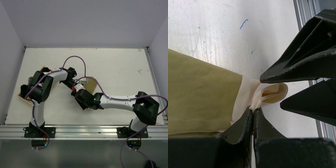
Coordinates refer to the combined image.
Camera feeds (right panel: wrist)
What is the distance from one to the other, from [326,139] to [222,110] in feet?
0.451

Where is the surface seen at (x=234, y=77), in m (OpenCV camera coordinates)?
(-0.022, -0.008, 0.175)

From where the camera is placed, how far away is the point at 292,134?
0.727ft

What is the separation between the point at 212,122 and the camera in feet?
0.488

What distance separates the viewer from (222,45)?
0.181m

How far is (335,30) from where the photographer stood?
87 mm

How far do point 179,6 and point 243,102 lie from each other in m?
0.134

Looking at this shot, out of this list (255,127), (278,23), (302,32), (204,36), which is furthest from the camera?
(278,23)

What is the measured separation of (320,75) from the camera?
8.8 cm

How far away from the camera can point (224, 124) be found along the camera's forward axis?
6.11 inches

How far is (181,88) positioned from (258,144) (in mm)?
130

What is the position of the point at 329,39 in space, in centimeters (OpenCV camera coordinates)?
(6.0, -3.5, 10.1)

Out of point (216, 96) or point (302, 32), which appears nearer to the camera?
point (302, 32)

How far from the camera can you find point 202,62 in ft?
0.530

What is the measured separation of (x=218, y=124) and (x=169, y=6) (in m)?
0.140

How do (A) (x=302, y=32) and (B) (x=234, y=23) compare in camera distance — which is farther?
(B) (x=234, y=23)

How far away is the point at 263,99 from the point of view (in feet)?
0.481

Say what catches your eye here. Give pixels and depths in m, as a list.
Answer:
- cream hem (248, 92): 0.180 m
